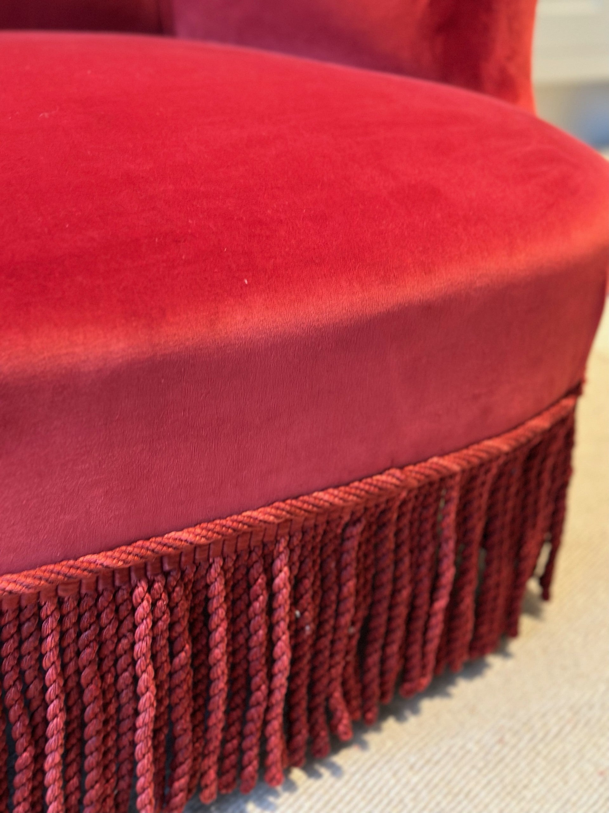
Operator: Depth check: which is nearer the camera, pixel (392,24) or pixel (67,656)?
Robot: Pixel (67,656).
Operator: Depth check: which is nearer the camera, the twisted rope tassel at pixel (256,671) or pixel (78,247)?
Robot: Pixel (78,247).
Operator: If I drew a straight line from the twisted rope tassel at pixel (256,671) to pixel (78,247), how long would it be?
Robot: ~28.8 centimetres.
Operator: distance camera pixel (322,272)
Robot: ~67.3 centimetres.
